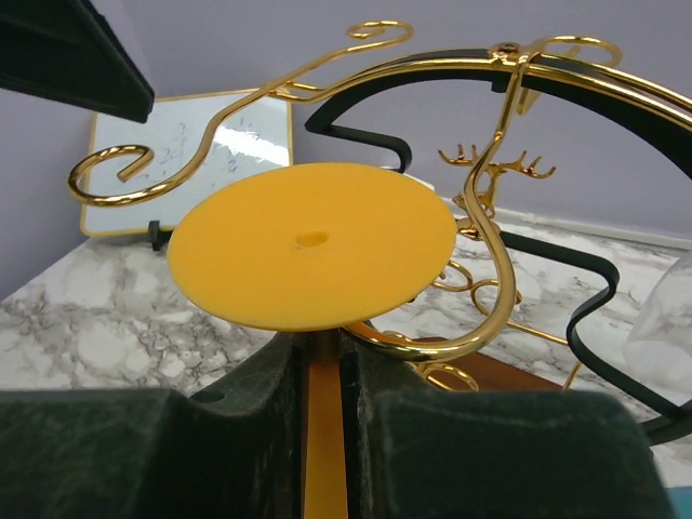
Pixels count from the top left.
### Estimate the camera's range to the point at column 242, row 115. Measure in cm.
Approximately 61.6 centimetres.

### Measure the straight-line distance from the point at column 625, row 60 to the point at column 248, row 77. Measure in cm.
Approximately 48.9 centimetres.

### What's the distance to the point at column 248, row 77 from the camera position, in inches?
Approximately 25.2 inches.

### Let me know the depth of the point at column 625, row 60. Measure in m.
Approximately 0.426 metres.

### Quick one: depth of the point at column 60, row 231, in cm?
Approximately 62.4 centimetres.

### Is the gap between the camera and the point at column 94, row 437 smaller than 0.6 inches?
No.

